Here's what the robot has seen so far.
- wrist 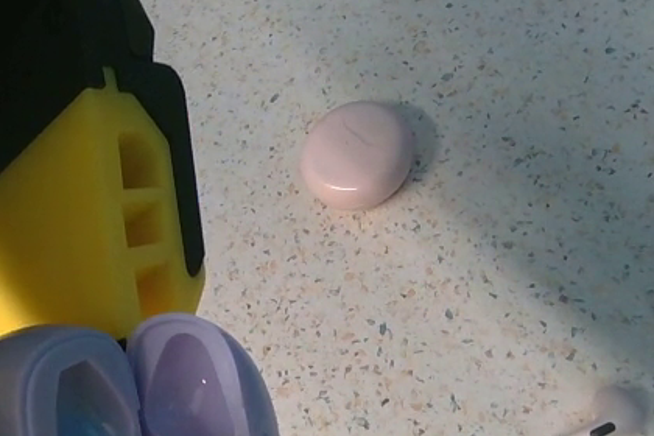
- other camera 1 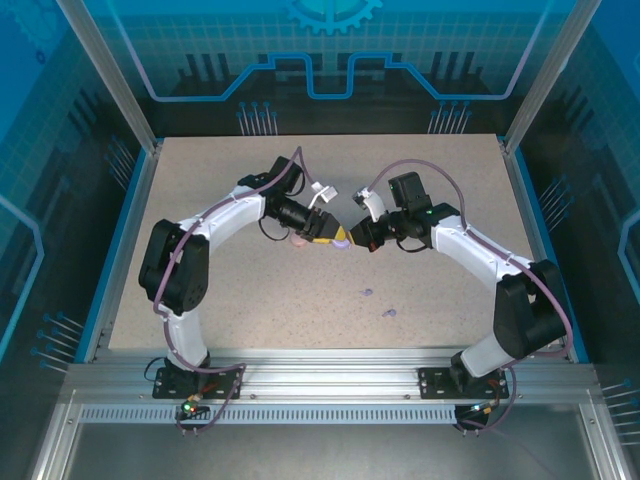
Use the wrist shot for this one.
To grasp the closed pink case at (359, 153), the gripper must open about 1.9 inches.
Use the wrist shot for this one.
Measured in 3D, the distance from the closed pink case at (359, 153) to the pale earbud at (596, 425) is 5.3 inches.
